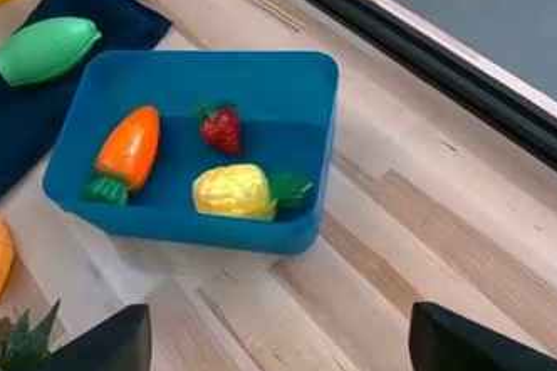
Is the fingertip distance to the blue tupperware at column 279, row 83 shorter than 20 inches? Yep.
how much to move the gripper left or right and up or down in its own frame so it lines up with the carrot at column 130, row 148 Left by 3.5 inches, down by 1.1 inches.
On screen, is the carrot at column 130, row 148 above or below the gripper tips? Above.
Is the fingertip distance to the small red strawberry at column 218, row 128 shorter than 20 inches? Yep.
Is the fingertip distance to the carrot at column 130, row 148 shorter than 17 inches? Yep.
